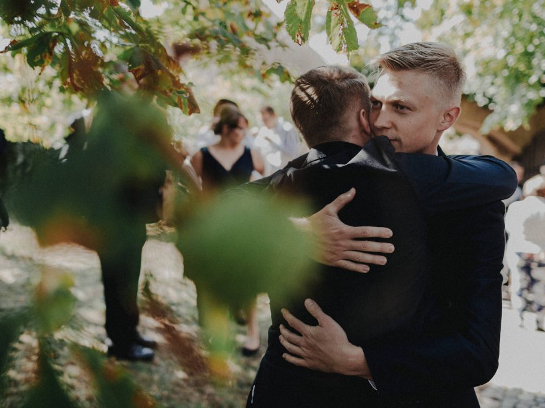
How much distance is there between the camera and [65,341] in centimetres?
67

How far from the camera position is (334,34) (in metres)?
1.08

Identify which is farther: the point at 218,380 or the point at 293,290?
the point at 218,380

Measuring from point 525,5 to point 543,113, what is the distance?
268 inches

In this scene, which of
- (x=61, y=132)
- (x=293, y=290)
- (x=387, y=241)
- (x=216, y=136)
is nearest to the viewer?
(x=61, y=132)

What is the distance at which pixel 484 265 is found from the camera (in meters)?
1.08

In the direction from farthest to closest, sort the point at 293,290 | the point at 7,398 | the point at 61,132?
the point at 293,290
the point at 61,132
the point at 7,398

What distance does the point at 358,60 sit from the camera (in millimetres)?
5815

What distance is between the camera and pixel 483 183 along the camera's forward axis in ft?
3.71

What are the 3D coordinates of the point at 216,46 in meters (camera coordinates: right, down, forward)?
(-0.16, -0.46, 1.31)

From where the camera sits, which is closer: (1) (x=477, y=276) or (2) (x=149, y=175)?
(2) (x=149, y=175)

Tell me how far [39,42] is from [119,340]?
1.72 feet

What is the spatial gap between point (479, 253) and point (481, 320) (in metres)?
0.16

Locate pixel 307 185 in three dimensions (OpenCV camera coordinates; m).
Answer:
(0.09, -0.05, 1.13)

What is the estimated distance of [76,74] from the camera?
0.80m

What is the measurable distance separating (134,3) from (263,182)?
591 mm

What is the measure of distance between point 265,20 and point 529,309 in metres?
6.13

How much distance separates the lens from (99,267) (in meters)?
0.73

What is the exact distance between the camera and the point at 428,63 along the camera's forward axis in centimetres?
120

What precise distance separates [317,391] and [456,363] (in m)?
0.35

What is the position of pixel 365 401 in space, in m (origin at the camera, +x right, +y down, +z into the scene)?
(0.24, 0.51, 1.17)

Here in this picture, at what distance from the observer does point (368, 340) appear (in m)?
1.11

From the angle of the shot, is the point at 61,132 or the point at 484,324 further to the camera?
the point at 484,324
